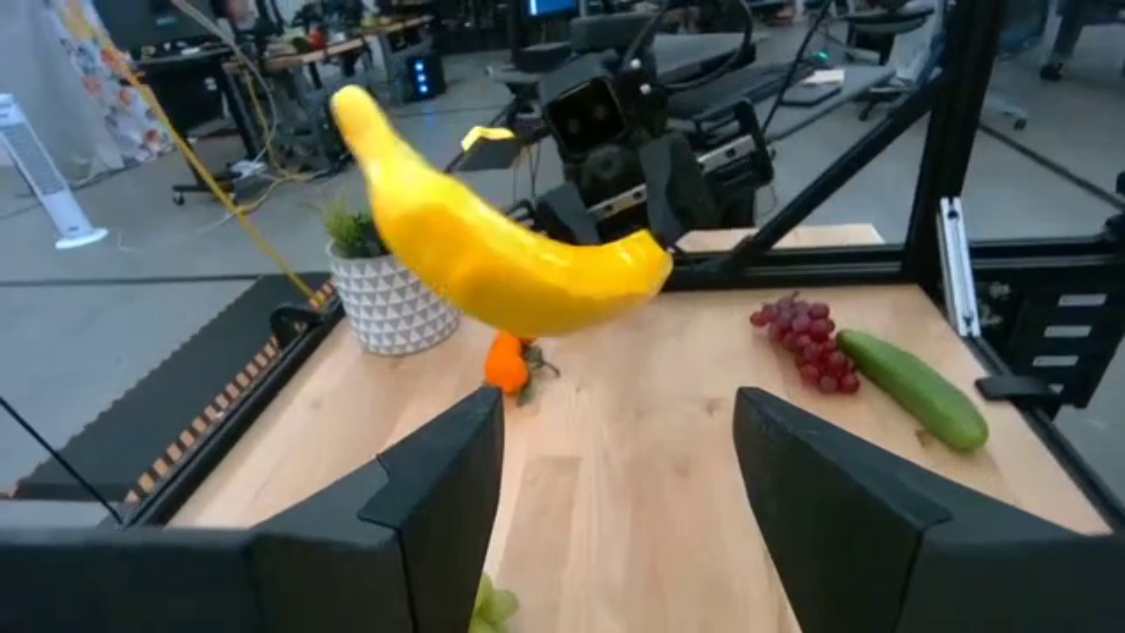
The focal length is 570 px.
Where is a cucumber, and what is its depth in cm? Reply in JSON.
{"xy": [892, 368], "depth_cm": 50.7}
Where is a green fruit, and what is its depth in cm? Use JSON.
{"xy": [501, 605], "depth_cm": 35.5}
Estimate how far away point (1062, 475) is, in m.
0.42
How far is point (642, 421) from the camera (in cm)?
52.9
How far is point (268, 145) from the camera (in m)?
4.43
